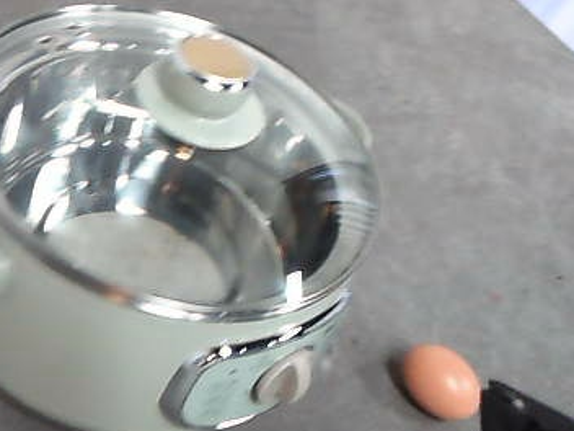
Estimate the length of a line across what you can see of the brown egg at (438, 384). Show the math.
Real size ≈ 4.5 cm
Edge pixels: (419, 404), (464, 359)
Size in the image = √((464 − 419)² + (404 − 359)²) = 64 px
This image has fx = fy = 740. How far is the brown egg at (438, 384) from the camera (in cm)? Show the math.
Depth = focal length × real size ÷ size in the image = 740 × 4.5 ÷ 64 = 52.0 cm
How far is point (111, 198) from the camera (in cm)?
51.8
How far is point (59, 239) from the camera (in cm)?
48.8
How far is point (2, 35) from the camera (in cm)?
40.8
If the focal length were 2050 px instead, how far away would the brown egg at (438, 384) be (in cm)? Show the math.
Depth = focal length × real size ÷ size in the image = 2050 × 4.5 ÷ 64 = 144.1 cm
